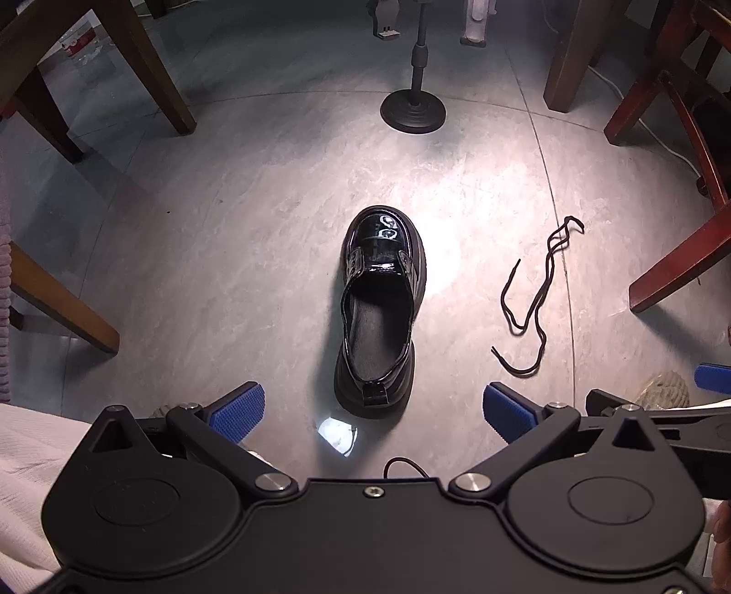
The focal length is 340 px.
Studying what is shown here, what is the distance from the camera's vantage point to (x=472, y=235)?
1.470 feet

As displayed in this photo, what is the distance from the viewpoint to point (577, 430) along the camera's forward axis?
0.078m

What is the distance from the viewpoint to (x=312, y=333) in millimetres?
411

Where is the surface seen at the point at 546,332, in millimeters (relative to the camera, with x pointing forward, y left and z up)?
(407, -228, -38)

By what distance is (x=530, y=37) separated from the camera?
63.0 cm

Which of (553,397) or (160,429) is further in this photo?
(553,397)

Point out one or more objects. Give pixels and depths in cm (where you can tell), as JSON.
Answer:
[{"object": "glossy black platform shoe", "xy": [382, 311]}, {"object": "loose black shoelace", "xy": [535, 302], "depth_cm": 41.7}]

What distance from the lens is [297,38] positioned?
613 millimetres

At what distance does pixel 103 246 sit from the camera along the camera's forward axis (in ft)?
1.498

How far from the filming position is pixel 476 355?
0.400m

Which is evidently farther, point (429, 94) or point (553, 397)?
point (429, 94)

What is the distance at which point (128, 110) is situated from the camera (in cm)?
57.0

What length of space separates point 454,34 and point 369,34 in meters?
0.204

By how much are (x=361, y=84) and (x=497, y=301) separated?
0.462 metres

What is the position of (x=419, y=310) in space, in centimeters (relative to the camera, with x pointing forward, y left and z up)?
(41.7, -5.8, -0.9)

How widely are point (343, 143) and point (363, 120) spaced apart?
0.063 metres

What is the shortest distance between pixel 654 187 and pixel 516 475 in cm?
74.0

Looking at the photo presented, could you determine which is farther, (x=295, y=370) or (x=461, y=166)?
(x=461, y=166)
